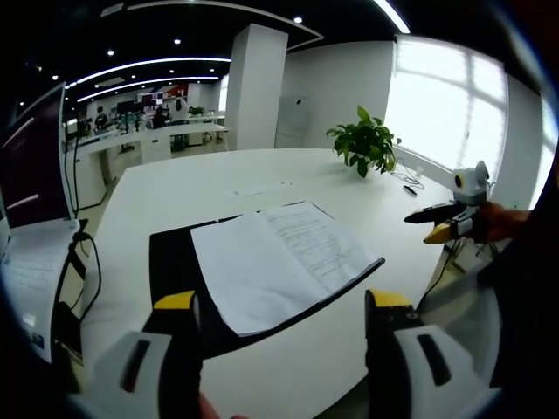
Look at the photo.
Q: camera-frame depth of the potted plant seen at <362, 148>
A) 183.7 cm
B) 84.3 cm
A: B)
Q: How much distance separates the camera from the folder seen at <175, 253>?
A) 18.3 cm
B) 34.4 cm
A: B)
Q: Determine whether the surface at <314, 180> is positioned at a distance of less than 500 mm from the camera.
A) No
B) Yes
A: A)
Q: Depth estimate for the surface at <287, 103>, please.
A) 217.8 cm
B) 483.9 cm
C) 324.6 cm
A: C)
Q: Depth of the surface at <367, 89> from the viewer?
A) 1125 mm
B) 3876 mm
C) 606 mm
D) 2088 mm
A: D)
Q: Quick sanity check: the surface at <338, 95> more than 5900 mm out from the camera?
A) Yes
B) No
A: B)
